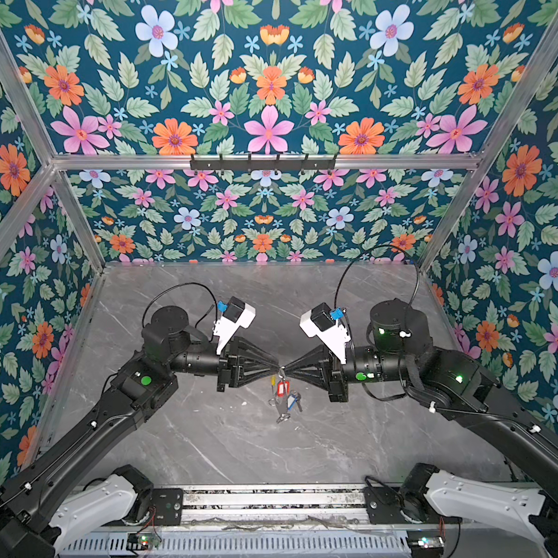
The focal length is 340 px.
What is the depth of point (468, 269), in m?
1.04
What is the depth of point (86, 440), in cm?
45.6
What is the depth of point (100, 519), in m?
0.56
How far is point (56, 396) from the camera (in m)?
0.97
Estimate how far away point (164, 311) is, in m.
0.54
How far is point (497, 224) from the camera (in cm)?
92.4
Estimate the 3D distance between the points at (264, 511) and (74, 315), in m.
0.82
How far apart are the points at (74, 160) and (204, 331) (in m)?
0.71
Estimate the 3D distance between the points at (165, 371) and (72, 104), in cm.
73.2
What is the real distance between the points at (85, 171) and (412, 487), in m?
1.12
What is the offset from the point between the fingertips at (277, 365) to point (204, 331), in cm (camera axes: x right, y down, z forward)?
-12.4, -6.2, -2.0
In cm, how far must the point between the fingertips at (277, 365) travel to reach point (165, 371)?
18.8
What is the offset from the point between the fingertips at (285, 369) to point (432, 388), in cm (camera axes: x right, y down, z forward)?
17.8, -0.5, -13.7
